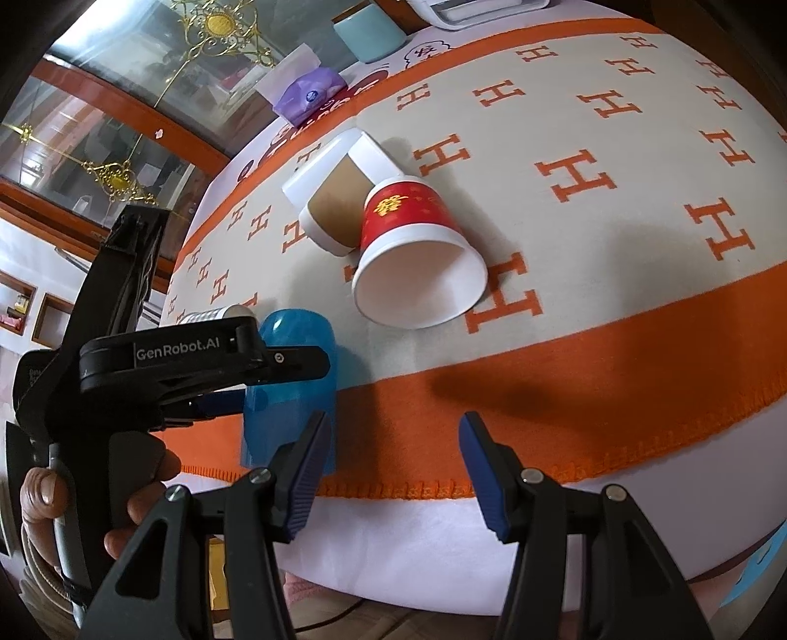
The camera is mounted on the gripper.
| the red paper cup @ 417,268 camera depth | 0.15 m |
